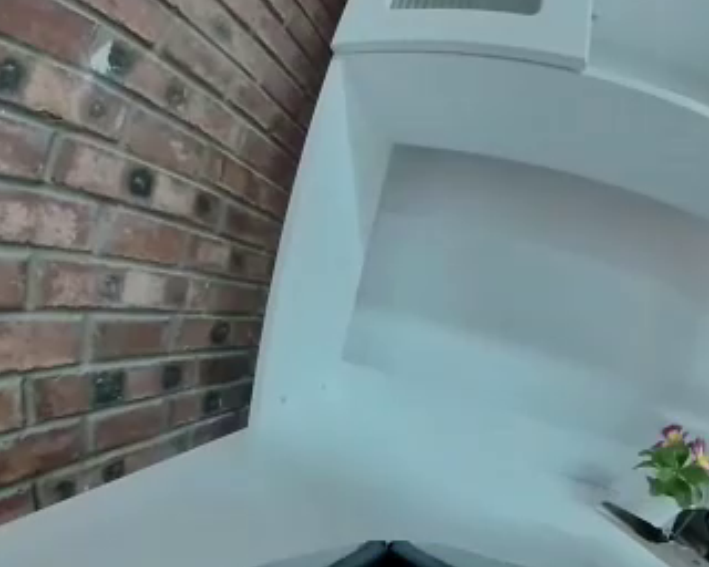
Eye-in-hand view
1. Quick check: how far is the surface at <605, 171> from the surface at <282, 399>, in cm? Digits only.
60.4
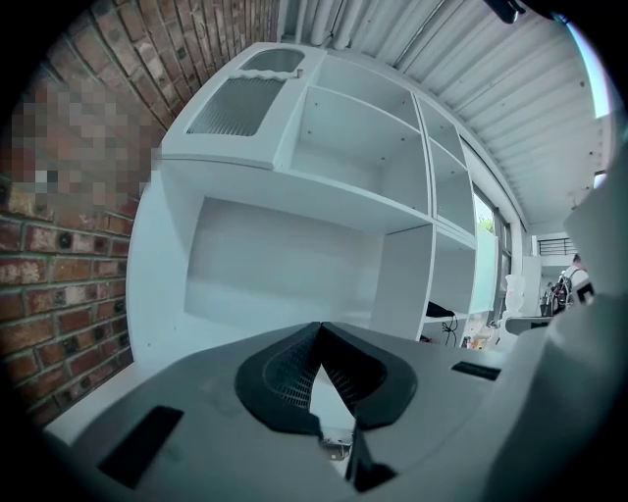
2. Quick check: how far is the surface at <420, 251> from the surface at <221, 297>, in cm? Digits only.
69.4
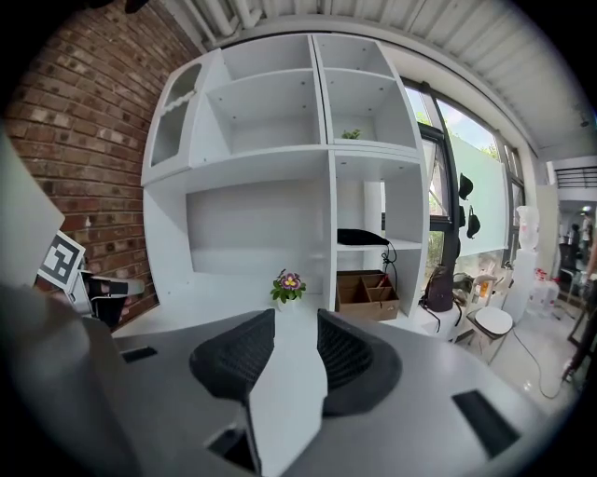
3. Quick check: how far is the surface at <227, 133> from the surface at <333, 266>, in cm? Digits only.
69.3
